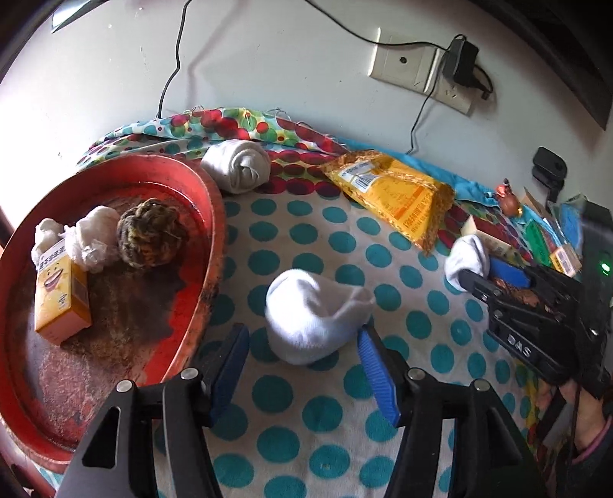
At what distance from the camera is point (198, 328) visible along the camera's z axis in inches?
4.00

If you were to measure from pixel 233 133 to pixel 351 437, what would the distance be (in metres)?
0.351

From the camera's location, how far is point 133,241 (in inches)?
4.81

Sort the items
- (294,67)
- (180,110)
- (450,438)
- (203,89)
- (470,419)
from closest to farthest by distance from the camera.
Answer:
1. (470,419)
2. (450,438)
3. (294,67)
4. (203,89)
5. (180,110)

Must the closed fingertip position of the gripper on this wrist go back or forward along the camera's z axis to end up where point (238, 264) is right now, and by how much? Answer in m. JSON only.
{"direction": "forward", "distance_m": 0.041}

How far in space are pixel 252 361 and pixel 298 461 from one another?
68 millimetres

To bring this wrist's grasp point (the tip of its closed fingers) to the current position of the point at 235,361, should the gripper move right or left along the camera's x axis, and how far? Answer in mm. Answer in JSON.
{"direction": "left", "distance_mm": 28}

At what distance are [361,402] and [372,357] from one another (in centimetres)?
5.4

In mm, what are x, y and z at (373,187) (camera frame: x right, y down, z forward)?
(67, -73, 211)

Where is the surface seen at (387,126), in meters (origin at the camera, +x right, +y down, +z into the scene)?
(0.126, -0.202, 0.291)

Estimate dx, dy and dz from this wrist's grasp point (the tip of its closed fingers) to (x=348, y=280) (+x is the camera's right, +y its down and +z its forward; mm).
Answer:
(34, -22, 44)

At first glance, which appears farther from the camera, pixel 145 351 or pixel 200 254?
pixel 200 254

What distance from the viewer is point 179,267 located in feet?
0.530

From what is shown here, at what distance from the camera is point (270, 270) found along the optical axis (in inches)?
6.77

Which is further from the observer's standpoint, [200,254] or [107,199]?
[107,199]

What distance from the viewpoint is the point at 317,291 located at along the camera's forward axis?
0.112 m

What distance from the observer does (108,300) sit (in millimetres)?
135

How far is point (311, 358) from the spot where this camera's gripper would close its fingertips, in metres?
0.021

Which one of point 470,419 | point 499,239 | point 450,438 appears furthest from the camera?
point 499,239

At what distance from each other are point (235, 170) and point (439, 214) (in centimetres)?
20.4

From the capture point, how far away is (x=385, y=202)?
0.207 m

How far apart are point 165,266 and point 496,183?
1.717ft

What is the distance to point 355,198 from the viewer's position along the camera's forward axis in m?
0.225

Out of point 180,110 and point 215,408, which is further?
point 180,110

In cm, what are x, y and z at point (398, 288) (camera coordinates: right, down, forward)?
(7.5, 2.0, 17.5)

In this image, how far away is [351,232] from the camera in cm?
20.5

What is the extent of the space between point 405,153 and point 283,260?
28.5cm
